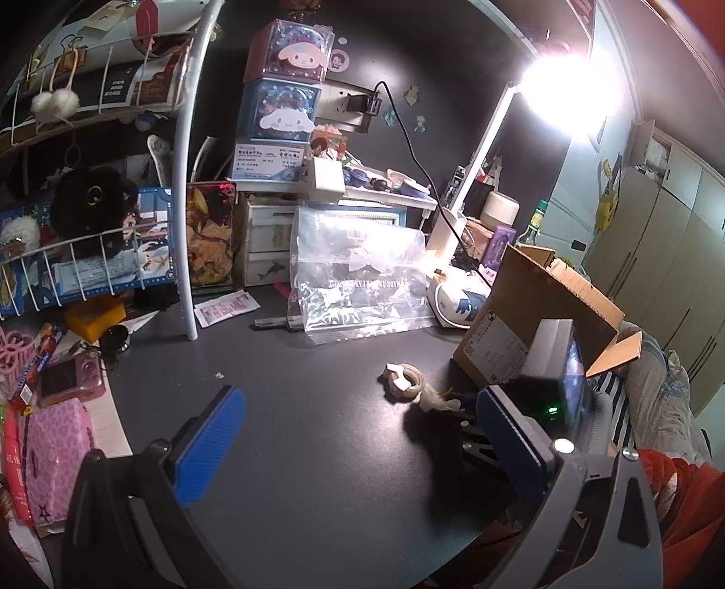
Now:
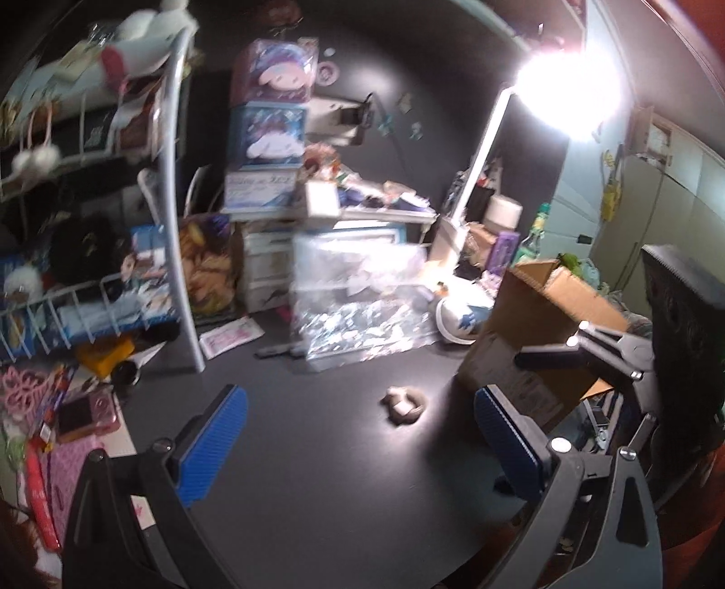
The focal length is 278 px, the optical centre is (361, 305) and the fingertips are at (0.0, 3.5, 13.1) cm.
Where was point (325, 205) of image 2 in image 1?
[331, 180]
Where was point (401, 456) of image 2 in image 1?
[398, 433]
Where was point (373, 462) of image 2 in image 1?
[370, 440]
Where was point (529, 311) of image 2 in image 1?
[530, 286]
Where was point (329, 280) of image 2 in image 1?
[330, 255]
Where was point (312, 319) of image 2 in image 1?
[311, 292]
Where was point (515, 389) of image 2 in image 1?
[511, 373]
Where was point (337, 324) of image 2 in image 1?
[336, 299]
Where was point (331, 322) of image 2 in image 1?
[331, 296]
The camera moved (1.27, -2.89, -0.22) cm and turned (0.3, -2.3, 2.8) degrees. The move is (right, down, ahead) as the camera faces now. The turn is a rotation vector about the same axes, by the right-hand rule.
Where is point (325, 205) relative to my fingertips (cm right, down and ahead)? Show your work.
Same point in image 1: (331, 180)
Lens distortion: too large to triangulate
Depth by eye ≈ 32.7 cm
Right of the camera ≈ -4.5 cm
Down from the camera ≈ -12.4 cm
Offset = (right, down, depth) − fingertips = (-4.5, -12.4, 32.7) − (0.0, 3.5, 13.1) = (-4.5, -15.9, 19.6) cm
Would closing now pinch that exact spot? no
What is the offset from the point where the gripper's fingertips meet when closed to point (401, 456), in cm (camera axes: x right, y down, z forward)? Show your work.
Same point in image 1: (398, 433)
Lens distortion: too large to triangulate
Depth by eye ≈ 25.9 cm
Right of the camera ≈ 4.2 cm
Down from the camera ≈ 15.8 cm
Offset = (right, down, depth) − fingertips = (4.2, 15.8, 25.9) − (0.0, 3.5, 13.1) = (4.2, 12.3, 12.8) cm
Would closing now pinch that exact spot? no
